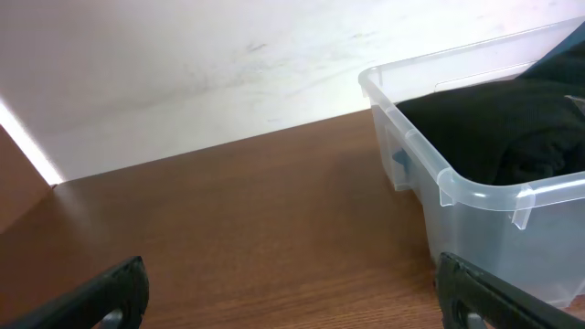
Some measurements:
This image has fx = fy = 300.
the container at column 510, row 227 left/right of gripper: right
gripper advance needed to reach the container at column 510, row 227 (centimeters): 6.5
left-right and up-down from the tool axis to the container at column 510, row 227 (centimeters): 12.5 right / 3.4 down
